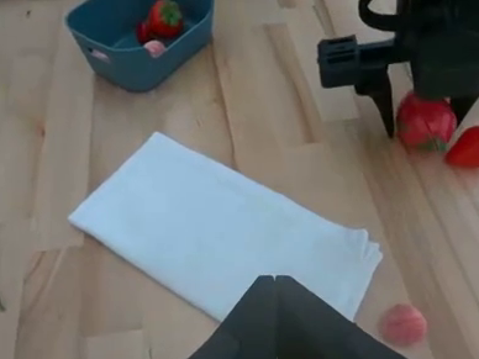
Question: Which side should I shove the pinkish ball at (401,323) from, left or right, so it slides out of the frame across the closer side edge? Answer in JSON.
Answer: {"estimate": "left"}

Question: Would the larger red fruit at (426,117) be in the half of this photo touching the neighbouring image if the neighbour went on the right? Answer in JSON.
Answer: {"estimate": "yes"}

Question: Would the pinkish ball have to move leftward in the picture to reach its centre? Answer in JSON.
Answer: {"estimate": "yes"}

